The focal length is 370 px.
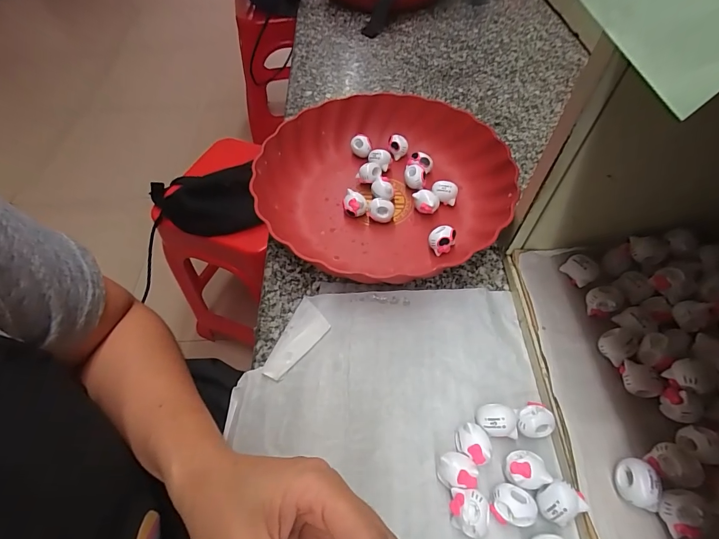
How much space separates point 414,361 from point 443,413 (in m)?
0.044

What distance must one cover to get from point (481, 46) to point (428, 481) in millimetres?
616

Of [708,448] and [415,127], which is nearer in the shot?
[708,448]

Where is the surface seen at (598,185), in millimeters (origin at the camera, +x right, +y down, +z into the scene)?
(166, -58, 257)

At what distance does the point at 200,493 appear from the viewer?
0.582 feet

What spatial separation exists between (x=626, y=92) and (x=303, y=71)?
467 millimetres

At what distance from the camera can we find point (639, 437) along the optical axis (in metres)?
0.240

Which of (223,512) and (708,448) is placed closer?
(223,512)

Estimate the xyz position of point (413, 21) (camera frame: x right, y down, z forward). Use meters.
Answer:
(0.094, -0.433, 0.643)

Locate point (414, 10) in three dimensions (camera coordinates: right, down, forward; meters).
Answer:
(0.099, -0.465, 0.664)

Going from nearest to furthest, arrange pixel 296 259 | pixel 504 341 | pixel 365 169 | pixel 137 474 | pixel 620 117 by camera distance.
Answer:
pixel 620 117, pixel 137 474, pixel 504 341, pixel 296 259, pixel 365 169

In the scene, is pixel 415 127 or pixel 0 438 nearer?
pixel 0 438

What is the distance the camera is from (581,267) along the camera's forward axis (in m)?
0.300

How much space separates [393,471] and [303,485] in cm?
10.3

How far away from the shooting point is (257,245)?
691 millimetres

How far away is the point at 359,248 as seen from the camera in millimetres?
354

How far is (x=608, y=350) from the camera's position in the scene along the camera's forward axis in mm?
265

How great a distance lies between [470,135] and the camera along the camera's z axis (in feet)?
1.298

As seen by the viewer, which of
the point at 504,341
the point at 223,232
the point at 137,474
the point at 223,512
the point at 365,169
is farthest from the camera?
the point at 223,232

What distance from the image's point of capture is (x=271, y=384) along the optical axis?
0.280 metres

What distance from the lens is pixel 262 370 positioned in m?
0.285

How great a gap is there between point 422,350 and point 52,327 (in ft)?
0.824

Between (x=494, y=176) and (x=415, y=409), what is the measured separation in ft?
0.784
